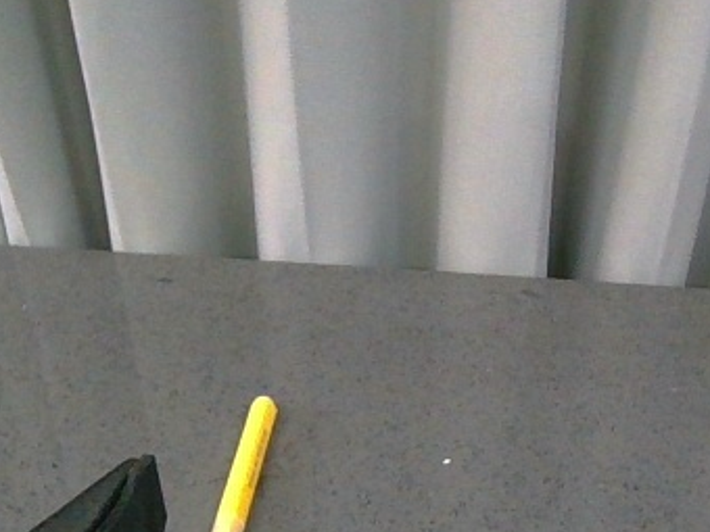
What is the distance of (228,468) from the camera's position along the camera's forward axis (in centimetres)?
46.6

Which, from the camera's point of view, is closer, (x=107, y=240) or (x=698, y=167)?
(x=698, y=167)

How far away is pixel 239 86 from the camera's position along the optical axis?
645mm

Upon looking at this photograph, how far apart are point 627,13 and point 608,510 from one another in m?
0.344

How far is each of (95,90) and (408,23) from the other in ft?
0.742

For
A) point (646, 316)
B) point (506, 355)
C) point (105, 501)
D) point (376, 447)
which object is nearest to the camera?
point (105, 501)

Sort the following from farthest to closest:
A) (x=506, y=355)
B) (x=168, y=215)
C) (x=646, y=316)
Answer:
(x=168, y=215), (x=646, y=316), (x=506, y=355)

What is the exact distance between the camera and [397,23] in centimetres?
60.2

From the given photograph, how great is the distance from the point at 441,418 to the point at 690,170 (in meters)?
0.270

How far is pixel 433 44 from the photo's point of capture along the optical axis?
0.609 meters

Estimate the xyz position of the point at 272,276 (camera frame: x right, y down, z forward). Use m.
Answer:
(-0.064, 0.009, 0.663)

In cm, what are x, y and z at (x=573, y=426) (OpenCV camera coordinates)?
(13.3, 9.8, 49.6)

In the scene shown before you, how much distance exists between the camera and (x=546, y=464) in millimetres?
465

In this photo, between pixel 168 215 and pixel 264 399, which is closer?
pixel 264 399

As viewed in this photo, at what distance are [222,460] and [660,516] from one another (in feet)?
0.799

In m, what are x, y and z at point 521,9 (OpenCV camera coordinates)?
(0.111, -0.171, 0.559)

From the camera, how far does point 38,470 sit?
0.466m

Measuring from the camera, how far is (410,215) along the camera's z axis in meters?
0.685

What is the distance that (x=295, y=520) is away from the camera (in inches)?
16.89

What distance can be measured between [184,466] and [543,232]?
33.0 cm

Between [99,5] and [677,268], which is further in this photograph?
[677,268]

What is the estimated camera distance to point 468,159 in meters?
0.626

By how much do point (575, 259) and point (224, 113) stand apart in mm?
306
